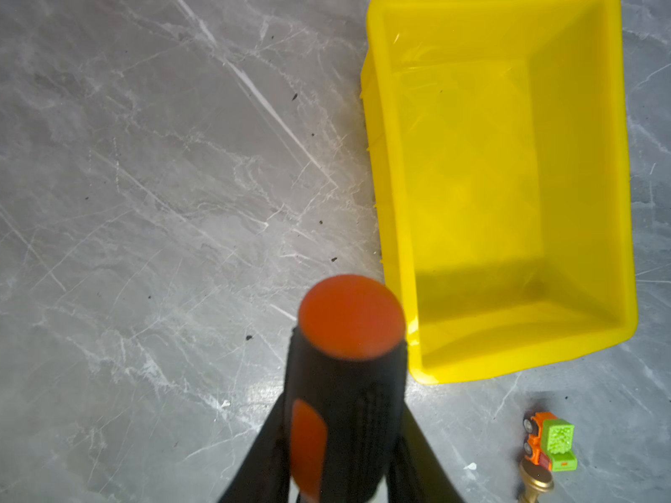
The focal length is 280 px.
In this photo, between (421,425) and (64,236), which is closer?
(64,236)

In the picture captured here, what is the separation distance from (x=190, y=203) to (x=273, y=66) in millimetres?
131

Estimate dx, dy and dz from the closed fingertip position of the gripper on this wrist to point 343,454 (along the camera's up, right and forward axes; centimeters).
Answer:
(0.8, -0.1, -3.4)

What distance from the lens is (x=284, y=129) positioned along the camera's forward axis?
245mm

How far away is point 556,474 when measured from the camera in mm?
294

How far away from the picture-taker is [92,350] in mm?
242

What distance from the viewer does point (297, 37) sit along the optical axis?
241 mm

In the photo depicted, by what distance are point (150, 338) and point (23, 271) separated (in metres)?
0.108

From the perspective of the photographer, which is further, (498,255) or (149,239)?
(498,255)

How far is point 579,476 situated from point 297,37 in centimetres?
50.0

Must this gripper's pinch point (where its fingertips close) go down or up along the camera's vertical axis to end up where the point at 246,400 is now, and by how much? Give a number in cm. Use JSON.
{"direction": "down", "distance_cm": 7.6}

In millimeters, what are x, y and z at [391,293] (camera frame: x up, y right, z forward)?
(-9, 13, 67)

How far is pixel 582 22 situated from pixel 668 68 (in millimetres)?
179

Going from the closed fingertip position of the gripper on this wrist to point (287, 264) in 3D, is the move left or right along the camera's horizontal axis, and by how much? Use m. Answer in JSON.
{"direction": "left", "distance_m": 0.045}

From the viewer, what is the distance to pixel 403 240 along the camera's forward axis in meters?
0.183

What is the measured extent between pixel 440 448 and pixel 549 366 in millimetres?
137

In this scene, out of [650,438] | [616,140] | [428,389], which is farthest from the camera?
[650,438]

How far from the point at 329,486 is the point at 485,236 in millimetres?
254

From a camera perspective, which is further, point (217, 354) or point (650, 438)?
point (650, 438)

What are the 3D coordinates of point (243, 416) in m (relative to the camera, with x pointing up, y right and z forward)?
(-0.139, -0.083, 0.258)

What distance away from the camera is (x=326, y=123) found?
0.247m

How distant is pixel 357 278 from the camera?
0.067 m

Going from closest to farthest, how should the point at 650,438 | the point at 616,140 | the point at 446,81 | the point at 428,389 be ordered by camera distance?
the point at 616,140 < the point at 446,81 < the point at 428,389 < the point at 650,438

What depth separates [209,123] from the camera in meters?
0.239

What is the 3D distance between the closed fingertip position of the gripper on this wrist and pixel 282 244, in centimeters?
17.2

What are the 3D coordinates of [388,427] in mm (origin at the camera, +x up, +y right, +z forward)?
(-36, 12, 62)

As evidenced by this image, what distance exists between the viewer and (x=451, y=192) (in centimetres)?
25.8
